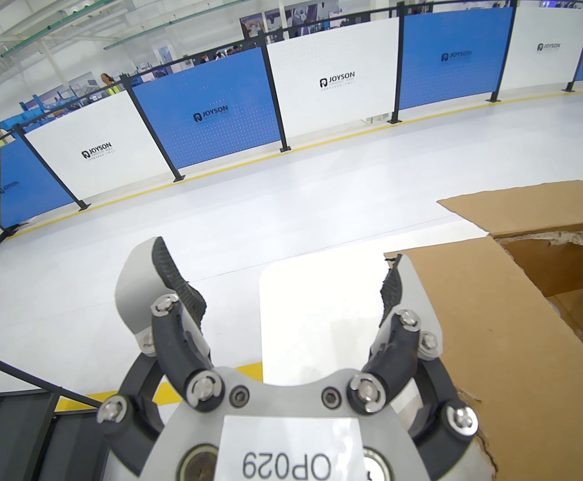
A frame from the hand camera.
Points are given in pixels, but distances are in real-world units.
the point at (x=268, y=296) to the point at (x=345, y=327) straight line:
0.17 metres
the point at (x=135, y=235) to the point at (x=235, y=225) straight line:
0.99 metres
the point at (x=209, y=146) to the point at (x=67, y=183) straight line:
1.86 metres
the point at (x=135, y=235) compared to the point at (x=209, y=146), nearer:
the point at (x=135, y=235)
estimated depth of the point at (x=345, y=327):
0.39 metres
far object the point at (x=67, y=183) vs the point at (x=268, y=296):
the point at (x=67, y=183)
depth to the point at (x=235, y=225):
1.77 metres
